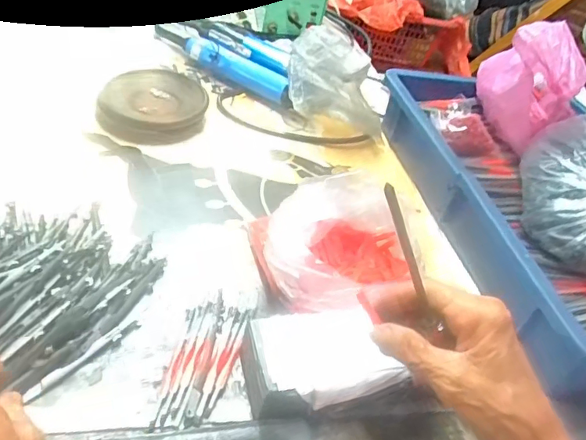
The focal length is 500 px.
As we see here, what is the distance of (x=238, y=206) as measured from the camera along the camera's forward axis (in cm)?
50.7

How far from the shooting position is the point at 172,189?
503 millimetres

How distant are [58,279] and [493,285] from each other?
373 millimetres

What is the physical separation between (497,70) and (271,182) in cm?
28.6

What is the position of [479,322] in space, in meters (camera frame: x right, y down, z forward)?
(0.102, 0.056, 0.275)

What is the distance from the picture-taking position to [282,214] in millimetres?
400

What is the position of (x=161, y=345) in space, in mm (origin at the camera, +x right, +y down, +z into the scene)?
(-97, 93, 371)

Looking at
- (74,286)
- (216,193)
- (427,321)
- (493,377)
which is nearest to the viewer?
(493,377)

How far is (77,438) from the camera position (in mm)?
314

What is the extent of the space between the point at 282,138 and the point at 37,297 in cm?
34.1

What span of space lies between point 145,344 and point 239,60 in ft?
1.333

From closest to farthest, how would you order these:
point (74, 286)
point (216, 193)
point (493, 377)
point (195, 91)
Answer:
1. point (493, 377)
2. point (74, 286)
3. point (216, 193)
4. point (195, 91)

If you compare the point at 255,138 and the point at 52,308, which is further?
the point at 255,138

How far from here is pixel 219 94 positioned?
64.5cm

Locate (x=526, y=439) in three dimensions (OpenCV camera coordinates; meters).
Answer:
(0.118, 0.111, 0.254)

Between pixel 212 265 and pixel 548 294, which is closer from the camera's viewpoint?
pixel 548 294

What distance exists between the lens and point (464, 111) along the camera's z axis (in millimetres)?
620

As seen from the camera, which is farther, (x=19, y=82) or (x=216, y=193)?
(x=19, y=82)

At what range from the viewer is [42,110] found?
54.8cm

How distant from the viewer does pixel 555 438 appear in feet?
0.838

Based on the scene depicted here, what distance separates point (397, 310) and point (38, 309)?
0.796ft

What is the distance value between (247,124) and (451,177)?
251 millimetres

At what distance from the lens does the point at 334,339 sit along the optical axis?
14.01 inches
